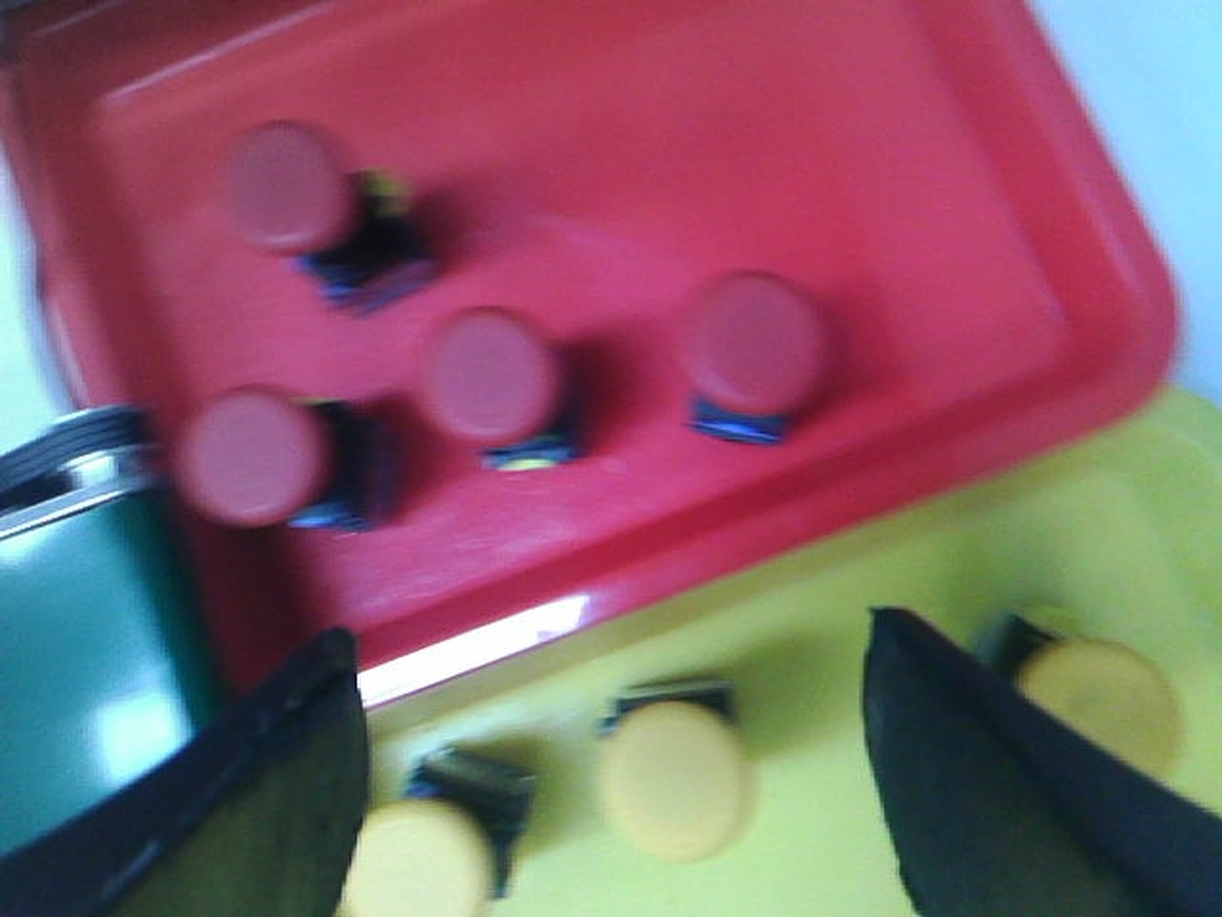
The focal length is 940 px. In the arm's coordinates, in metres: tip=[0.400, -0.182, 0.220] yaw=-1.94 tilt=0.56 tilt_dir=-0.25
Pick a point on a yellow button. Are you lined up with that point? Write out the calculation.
Yellow button: at (673, 768)
Where the gripper would land: (672, 647)
Offset right in the image ≈ 0.001 m
Offset up in the image ≈ -0.027 m
Image right, in the arm's axes = (cos(yaw), sin(yaw)) = (cos(-1.94), sin(-1.94)) = (-0.361, -0.933)
Image up, in the arm's axes = (-sin(yaw), cos(yaw)) = (0.933, -0.361)
Move = offset right × image right + offset up × image up = 0.001 × (-0.361, -0.933) + (-0.027) × (0.933, -0.361) = (-0.026, 0.009) m
Target = tip + move = (0.400, -0.182) + (-0.026, 0.009) = (0.374, -0.173) m
Length of the move = √((-0.026)² + 0.009²) = 0.028 m
Lined up (within 0.02 m)? 0.028 ≥ 0.02, so no
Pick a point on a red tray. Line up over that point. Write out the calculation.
Red tray: at (892, 153)
Where the gripper would land: (672, 647)
Offset right in the image ≈ 0.081 m
Offset up in the image ≈ 0.163 m
Image right, in the arm's axes = (cos(yaw), sin(yaw)) = (cos(-1.94), sin(-1.94)) = (-0.361, -0.933)
Image up, in the arm's axes = (-sin(yaw), cos(yaw)) = (0.933, -0.361)
Move = offset right × image right + offset up × image up = 0.081 × (-0.361, -0.933) + 0.163 × (0.933, -0.361) = (0.123, -0.134) m
Target = tip + move = (0.400, -0.182) + (0.123, -0.134) = (0.523, -0.316) m
Length of the move = √(0.123² + (-0.134)²) = 0.182 m
Lined up to begin with (within 0.02 m)? 0.182 ≥ 0.02, so no
